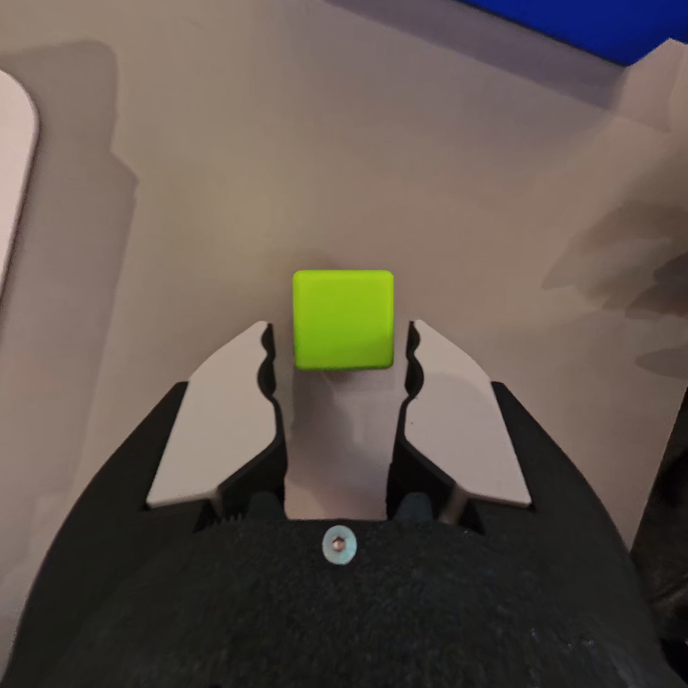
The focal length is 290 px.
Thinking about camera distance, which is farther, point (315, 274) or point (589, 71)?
point (589, 71)

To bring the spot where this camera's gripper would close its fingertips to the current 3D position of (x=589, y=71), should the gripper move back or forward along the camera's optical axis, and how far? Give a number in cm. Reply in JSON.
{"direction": "forward", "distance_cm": 5.9}

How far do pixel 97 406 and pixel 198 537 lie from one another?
199 millimetres

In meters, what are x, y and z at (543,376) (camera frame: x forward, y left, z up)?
(0.215, -0.149, -0.024)

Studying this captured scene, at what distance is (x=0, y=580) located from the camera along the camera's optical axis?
0.20m

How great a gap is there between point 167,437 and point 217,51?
239mm

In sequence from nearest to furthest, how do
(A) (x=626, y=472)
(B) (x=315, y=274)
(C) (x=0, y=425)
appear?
(B) (x=315, y=274), (C) (x=0, y=425), (A) (x=626, y=472)

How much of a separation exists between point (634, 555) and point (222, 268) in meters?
0.52

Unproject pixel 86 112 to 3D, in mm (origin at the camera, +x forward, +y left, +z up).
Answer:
(180, 161, 144)

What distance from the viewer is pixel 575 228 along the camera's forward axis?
0.21 meters

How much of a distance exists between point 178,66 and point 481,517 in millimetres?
277

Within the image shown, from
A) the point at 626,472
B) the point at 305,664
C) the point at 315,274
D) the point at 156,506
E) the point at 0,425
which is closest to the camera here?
the point at 305,664

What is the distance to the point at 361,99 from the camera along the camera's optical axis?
0.19 meters

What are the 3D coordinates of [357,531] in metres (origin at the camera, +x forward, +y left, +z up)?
(0.051, -0.002, -0.033)

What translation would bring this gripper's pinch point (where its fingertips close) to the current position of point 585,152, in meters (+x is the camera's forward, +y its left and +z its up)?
(0.063, -0.174, 0.127)

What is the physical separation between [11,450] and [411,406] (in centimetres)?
26.7

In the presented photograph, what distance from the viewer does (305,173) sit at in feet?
0.63

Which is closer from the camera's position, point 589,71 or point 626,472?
point 589,71

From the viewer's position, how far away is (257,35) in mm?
184

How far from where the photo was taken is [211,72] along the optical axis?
7.23 inches

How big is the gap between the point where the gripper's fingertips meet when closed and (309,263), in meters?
0.07

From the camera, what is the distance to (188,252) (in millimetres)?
190

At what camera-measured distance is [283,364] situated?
0.20 m

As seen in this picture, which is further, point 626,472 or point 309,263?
point 626,472

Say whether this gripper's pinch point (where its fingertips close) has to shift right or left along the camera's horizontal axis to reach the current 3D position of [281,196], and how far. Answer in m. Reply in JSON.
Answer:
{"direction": "left", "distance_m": 0.041}

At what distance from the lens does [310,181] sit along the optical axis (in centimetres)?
19.3

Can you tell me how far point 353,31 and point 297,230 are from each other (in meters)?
0.13
